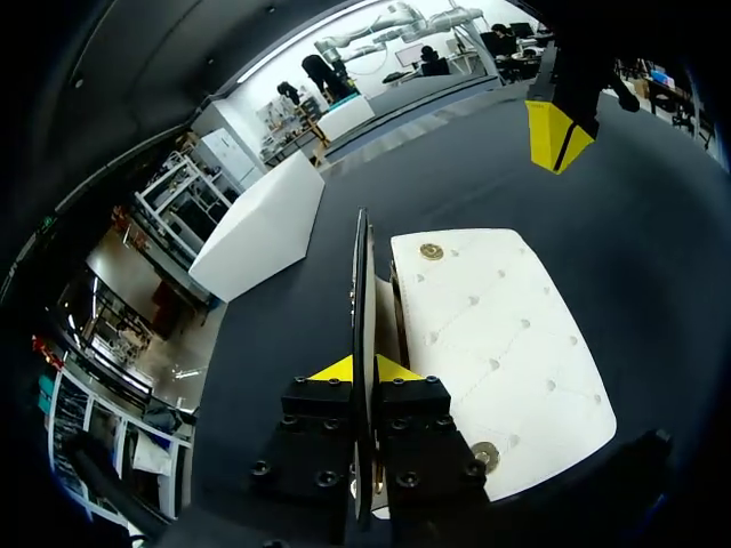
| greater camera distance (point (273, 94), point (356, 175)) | point (273, 94) |
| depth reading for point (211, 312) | 3.0 m |
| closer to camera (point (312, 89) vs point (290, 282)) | point (290, 282) |
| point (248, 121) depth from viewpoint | 4.2 m |
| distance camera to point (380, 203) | 0.5 m |
